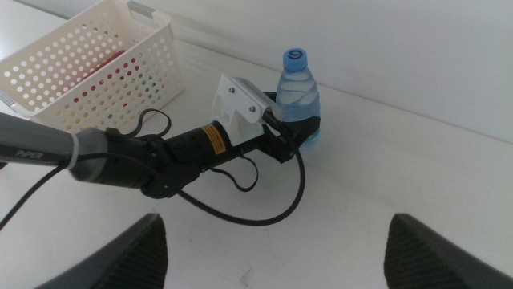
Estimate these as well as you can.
Operator: lateral delta fingertips to the bottle near (296, 89)
a. right 1.8 inches b. left 1.8 inches
Robot: a
Operator: How far ahead of your fingertips is the bottle near (296, 89), counting only the way the gripper faces?
a. 1.4 inches b. 14.6 inches c. 3.1 inches d. 6.7 inches
Robot: b
